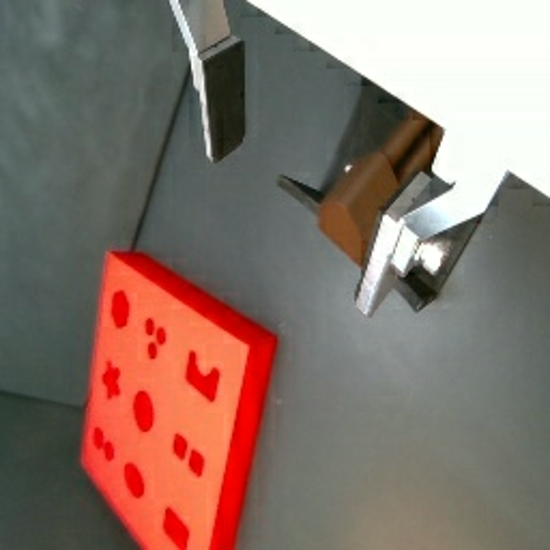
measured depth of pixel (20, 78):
37.1 cm
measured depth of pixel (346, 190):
20.9 cm
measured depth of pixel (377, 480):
28.9 cm
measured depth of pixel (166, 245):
42.9 cm
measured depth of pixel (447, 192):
9.2 cm
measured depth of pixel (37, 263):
44.5 cm
